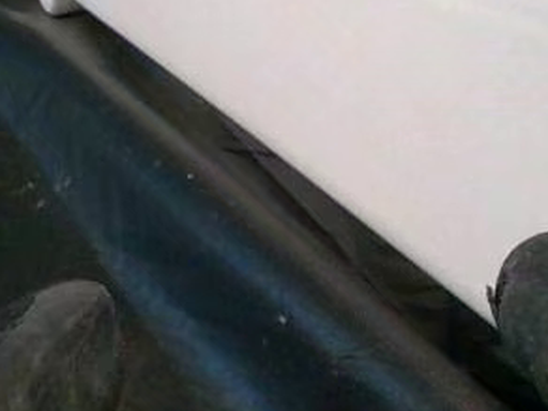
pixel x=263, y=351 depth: 20 centimeters
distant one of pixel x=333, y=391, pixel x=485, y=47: pixel x=333, y=391
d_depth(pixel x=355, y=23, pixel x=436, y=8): 3 centimeters
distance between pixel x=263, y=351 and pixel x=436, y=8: 10 centimeters
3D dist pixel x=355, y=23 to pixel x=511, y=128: 5 centimeters
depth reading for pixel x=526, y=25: 12 centimeters
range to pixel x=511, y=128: 12 centimeters
